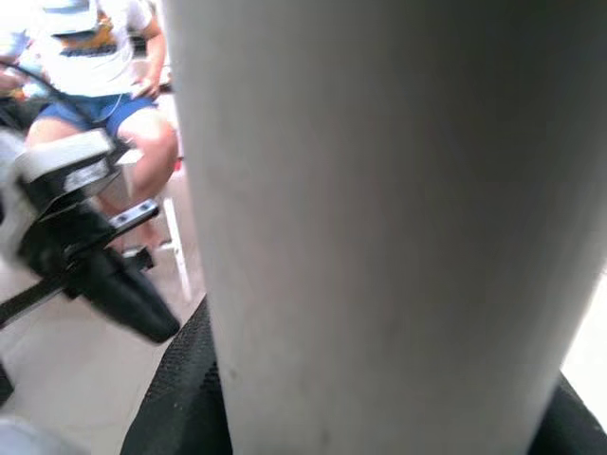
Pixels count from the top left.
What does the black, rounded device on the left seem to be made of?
It seems to be made of hard plastic.
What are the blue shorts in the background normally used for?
They are worn as clothing on the lower body.
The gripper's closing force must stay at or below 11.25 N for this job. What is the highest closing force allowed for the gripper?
11.25 N
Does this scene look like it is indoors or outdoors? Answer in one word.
Indoors
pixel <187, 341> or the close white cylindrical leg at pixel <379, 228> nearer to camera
The close white cylindrical leg at pixel <379, 228>.
